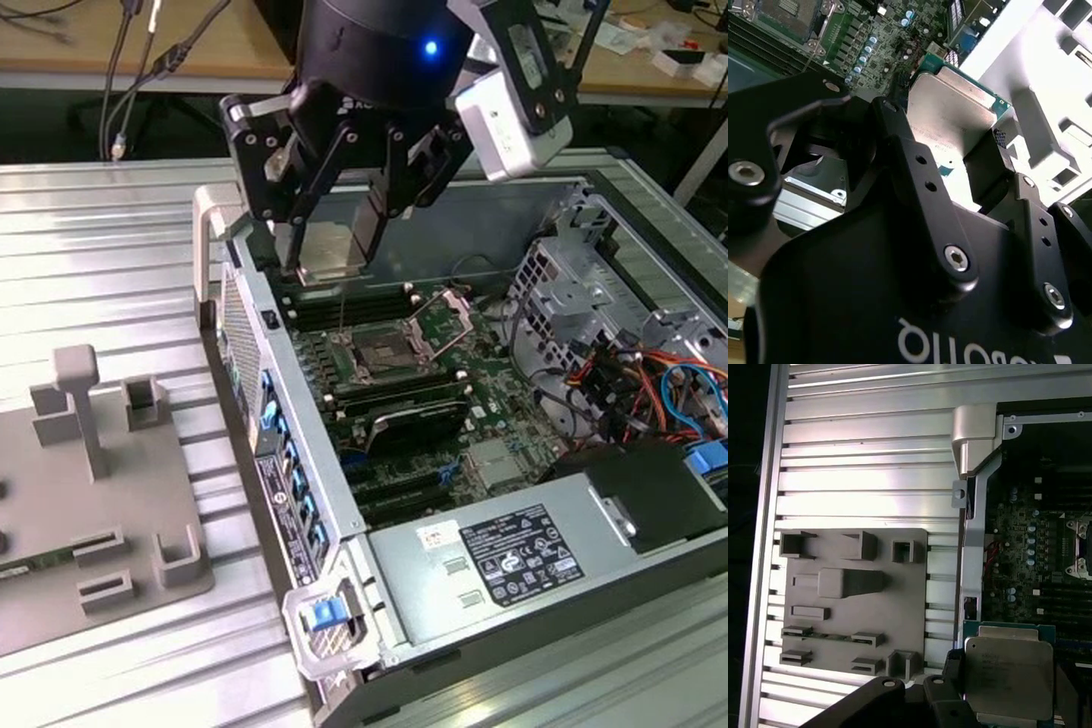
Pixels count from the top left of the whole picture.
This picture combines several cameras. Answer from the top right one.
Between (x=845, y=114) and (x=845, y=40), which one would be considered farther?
(x=845, y=40)

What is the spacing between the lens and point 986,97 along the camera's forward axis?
0.472 feet

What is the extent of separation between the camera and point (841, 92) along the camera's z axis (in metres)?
0.106

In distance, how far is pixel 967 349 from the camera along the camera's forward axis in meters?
0.062

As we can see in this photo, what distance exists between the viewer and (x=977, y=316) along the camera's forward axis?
69 millimetres

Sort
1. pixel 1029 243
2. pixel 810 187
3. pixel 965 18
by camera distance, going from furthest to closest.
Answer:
pixel 810 187, pixel 965 18, pixel 1029 243

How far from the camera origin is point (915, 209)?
2.94 inches

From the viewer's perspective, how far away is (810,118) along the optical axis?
0.099 metres

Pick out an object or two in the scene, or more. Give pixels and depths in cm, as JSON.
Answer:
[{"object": "cpu", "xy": [954, 115], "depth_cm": 14.4}]

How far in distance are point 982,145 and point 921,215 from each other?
0.088 m

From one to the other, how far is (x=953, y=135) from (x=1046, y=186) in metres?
0.415

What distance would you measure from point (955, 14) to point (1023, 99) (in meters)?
0.161

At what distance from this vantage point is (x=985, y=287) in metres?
0.076

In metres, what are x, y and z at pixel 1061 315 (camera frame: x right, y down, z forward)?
(0.037, 0.032, 0.071)

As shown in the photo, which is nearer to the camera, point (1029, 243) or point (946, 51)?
point (1029, 243)

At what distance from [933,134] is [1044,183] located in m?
0.416

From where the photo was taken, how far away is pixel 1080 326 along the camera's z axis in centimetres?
8.3

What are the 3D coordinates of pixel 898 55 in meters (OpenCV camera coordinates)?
(-0.013, -0.147, 0.350)
